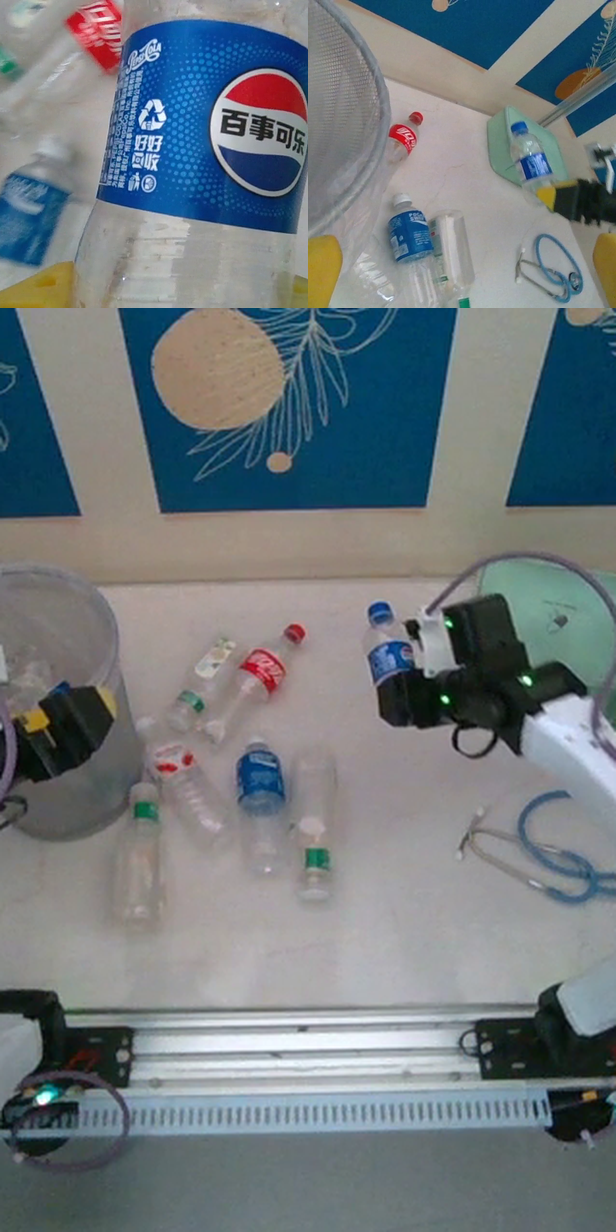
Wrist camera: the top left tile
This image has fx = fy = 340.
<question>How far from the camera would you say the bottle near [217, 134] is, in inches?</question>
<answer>That's 2.7 inches.</answer>
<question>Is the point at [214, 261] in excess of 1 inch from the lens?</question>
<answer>Yes</answer>
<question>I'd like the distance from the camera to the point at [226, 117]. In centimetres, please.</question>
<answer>I'd estimate 6.8 centimetres.</answer>
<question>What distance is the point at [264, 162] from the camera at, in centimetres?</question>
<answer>Close to 6.8 centimetres.</answer>
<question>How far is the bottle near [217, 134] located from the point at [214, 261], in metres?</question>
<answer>roughly 0.025 metres</answer>
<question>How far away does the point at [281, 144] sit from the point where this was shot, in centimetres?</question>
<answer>7.0 centimetres, roughly.</answer>
